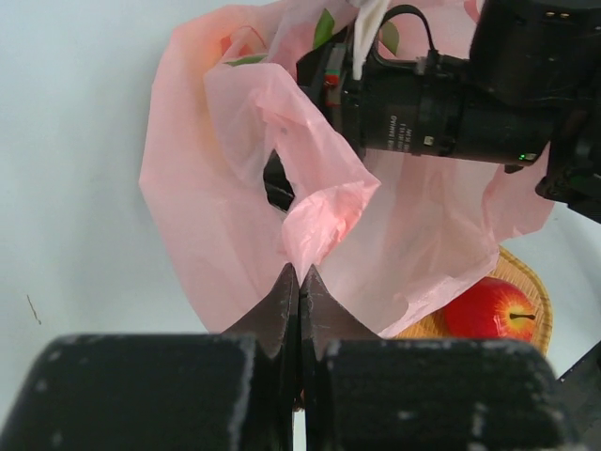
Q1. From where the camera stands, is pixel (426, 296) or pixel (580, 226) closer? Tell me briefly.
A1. Pixel (426, 296) is closest.

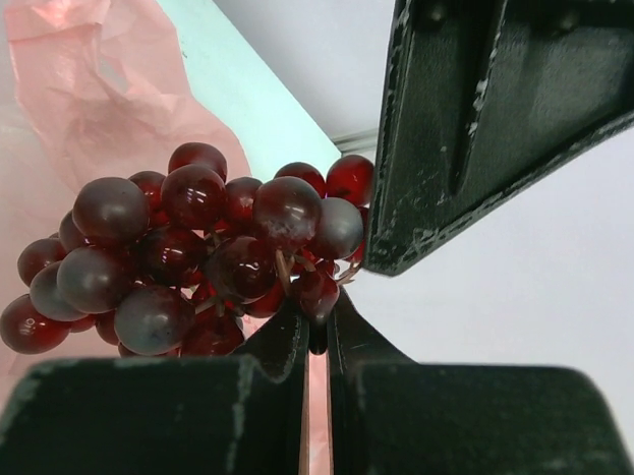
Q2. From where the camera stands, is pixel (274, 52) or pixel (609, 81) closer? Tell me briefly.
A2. Pixel (609, 81) is closest.

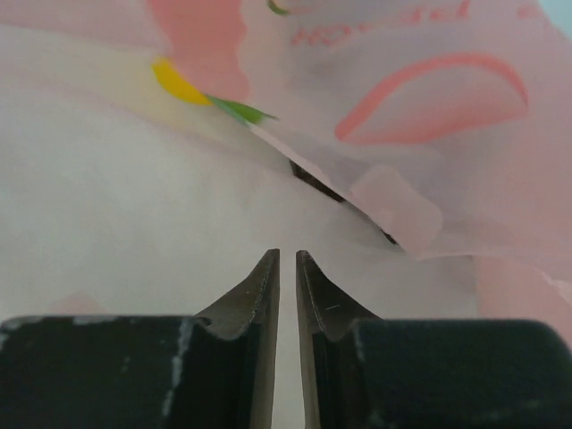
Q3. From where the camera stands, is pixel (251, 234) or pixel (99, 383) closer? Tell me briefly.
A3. Pixel (99, 383) is closest.

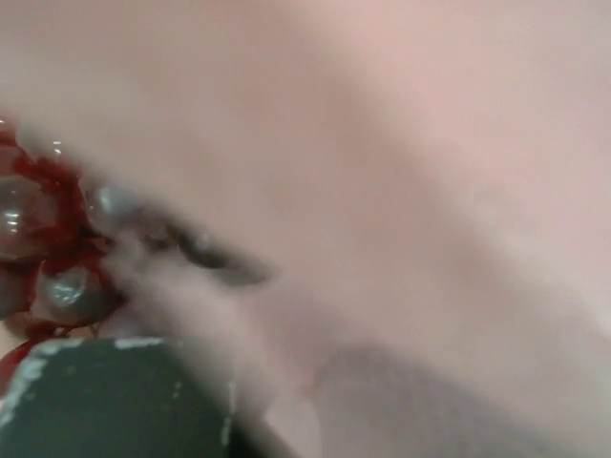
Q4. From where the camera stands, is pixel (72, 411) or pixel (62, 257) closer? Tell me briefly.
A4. Pixel (72, 411) is closest.

